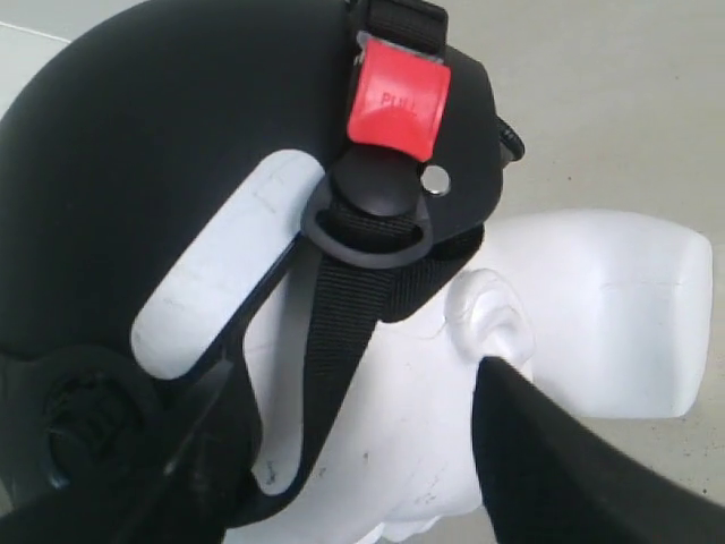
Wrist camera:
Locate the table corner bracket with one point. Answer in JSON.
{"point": null}
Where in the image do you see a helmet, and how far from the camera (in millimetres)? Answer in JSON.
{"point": [170, 125], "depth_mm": 153}
